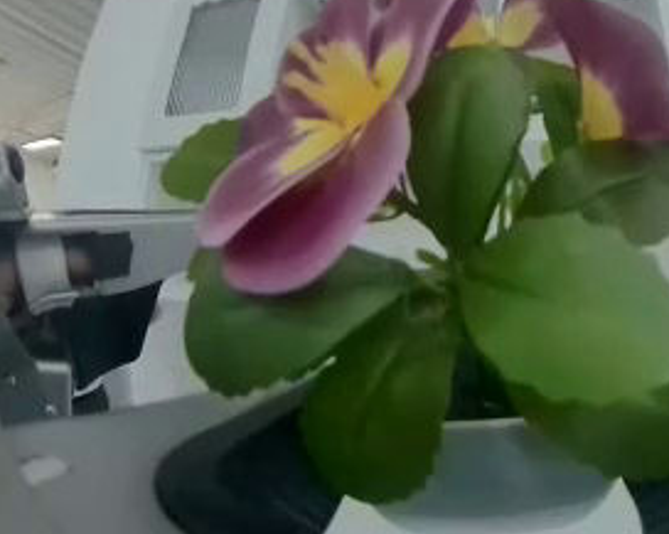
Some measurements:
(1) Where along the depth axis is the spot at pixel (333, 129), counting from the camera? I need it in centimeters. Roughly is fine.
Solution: 7 cm.
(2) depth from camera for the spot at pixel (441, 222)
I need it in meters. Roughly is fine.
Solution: 0.07 m.
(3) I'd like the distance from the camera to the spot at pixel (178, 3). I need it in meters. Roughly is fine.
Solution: 0.72 m.
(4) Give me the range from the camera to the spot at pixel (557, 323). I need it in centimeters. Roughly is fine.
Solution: 5 cm.
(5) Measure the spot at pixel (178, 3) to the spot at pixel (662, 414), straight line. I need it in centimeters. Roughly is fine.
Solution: 97 cm.
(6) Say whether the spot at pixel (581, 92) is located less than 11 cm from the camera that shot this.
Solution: Yes.
